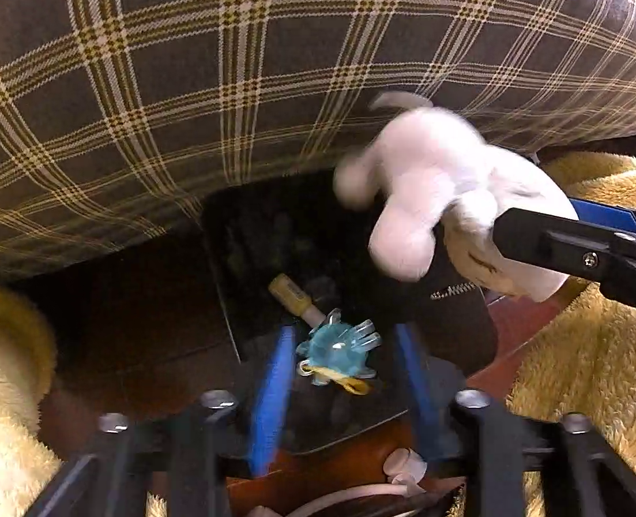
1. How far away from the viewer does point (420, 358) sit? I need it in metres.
About 0.094 m.
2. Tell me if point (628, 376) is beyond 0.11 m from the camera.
Yep.
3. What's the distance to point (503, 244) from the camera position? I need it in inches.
About 4.4 in.
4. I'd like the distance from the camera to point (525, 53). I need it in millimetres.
About 120 mm.
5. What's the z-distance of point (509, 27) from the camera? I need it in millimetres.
About 104 mm.
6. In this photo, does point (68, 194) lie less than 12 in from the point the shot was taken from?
Yep.
